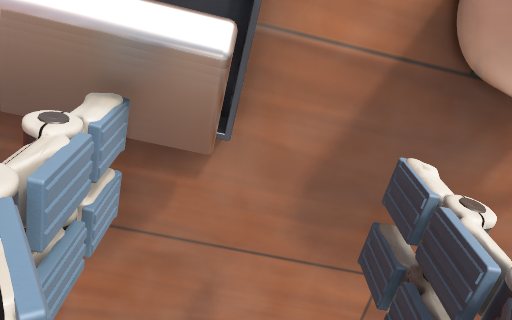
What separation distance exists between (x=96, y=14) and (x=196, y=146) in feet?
0.331

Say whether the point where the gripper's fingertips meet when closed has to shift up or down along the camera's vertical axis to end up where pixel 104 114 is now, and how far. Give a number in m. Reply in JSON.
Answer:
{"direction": "up", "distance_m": 0.028}

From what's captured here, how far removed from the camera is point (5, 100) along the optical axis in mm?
190

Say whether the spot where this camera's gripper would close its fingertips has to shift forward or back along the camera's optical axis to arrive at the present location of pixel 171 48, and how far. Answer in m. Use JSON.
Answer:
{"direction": "back", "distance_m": 0.032}

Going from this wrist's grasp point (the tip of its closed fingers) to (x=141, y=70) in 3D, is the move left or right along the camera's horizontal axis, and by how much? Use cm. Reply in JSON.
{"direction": "left", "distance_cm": 3.5}

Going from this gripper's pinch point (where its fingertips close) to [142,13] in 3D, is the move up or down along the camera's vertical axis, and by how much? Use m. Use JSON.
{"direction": "up", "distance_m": 0.054}

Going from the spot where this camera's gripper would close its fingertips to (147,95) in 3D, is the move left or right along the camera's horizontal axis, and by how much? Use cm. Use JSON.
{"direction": "left", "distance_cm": 3.8}

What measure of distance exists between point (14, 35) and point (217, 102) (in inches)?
2.53

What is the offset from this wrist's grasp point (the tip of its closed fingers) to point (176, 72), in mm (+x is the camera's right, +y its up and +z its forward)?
(-23, 41, -18)

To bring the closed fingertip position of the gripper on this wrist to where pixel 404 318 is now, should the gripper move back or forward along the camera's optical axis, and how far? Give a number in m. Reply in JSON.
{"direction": "back", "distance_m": 0.019}

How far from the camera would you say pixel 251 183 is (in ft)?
0.910

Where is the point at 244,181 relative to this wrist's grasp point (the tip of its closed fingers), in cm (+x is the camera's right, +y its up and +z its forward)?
(-0.7, 0.1, 12.8)

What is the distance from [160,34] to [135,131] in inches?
3.71

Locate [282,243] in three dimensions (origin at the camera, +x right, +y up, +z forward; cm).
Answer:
(1.8, -5.8, 29.7)

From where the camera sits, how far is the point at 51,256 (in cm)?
10.9

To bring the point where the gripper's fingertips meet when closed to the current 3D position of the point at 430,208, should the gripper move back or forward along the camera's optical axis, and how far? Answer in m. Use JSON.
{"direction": "back", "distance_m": 0.018}

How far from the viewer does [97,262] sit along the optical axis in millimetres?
303

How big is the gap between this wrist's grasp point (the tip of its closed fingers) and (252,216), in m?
0.141

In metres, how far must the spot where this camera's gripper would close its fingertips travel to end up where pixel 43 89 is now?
0.094

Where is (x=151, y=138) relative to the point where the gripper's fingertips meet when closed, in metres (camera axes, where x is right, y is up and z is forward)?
(-0.050, 0.025, 0.059)
